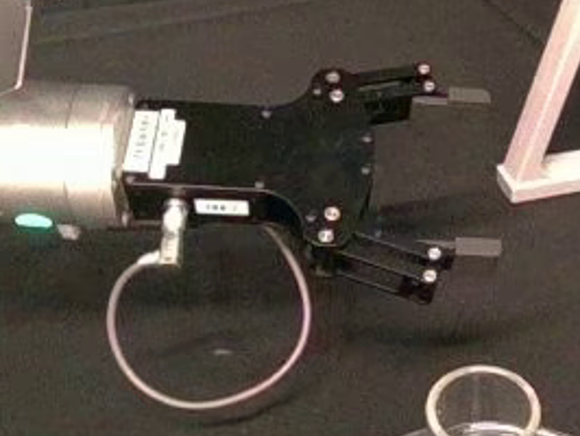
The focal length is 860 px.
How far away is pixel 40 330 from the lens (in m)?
0.444

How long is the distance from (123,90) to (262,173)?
0.067 metres

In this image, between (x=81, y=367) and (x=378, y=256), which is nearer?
(x=378, y=256)

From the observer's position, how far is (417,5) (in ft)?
2.383

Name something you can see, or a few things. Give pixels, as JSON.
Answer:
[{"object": "test tube", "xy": [482, 432]}]

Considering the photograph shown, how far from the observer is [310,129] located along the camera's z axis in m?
0.355

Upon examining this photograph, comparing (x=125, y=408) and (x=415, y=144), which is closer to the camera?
(x=125, y=408)

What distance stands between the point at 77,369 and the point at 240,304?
8.3 centimetres

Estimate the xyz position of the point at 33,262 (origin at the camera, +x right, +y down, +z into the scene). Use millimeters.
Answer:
(-136, 24, 486)

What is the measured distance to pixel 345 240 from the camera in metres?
0.329

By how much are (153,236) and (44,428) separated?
0.135 metres

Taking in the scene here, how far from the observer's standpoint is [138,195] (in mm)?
347

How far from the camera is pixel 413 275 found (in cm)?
33.2

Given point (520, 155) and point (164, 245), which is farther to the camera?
point (520, 155)

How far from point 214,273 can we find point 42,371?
97 mm

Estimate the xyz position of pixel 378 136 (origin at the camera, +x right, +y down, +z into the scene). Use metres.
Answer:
(0.059, -0.054, 0.569)

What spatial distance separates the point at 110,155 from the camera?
0.338 meters

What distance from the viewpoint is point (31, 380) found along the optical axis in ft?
1.371
